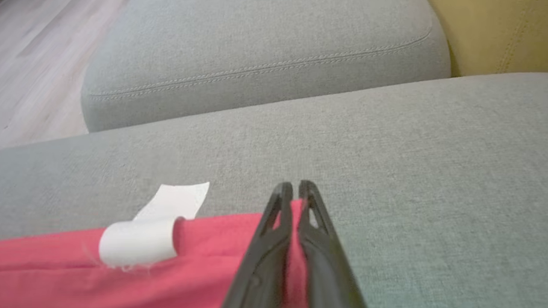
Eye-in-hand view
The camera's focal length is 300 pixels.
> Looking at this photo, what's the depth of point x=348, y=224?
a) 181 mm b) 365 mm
a
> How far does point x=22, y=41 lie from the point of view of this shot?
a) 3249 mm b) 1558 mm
b
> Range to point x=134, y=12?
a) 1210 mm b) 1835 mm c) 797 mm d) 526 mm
d
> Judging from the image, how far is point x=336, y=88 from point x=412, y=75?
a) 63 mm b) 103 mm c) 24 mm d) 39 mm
b
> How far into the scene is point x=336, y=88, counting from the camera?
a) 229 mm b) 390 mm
b
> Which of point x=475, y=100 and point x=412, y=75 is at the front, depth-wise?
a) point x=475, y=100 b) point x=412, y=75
a
